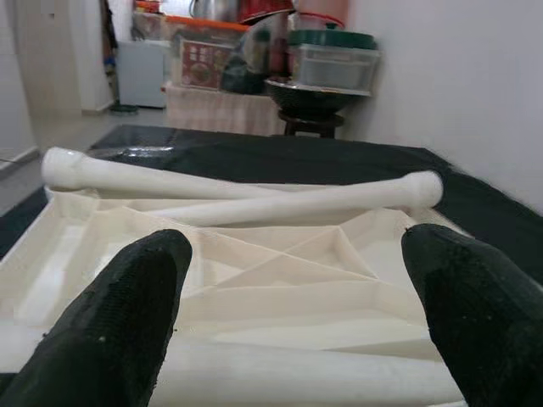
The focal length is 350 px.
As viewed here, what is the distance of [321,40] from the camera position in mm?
1117

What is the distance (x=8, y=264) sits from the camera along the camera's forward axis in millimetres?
280

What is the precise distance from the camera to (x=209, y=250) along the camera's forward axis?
1.166ft

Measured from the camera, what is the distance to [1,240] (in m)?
0.362

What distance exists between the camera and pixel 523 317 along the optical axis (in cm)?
6.1

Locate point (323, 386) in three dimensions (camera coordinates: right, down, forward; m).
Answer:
(0.028, 0.105, 0.198)

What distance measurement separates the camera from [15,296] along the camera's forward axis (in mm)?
267

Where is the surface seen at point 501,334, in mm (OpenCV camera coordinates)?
(42, 24, 64)

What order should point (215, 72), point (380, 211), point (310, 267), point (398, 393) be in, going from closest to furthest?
point (398, 393) < point (310, 267) < point (380, 211) < point (215, 72)

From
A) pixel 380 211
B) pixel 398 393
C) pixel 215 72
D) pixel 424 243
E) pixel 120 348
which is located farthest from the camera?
pixel 215 72

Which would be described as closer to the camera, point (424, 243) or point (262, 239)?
point (424, 243)

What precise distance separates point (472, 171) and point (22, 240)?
2.766 feet

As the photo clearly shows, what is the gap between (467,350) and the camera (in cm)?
7.2

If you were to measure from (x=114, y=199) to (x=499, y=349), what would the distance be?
16.45 inches

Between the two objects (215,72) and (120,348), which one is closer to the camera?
(120,348)

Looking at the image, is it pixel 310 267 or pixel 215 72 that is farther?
pixel 215 72

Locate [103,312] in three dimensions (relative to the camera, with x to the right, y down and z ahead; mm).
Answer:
(-31, 20, 63)

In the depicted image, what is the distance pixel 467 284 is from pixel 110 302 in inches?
2.84

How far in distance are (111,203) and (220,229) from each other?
139 millimetres

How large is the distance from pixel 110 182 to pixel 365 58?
3.317 feet

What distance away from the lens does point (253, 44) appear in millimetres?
1397

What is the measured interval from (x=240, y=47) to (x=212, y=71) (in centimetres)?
15.0

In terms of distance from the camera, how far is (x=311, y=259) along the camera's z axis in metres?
0.375
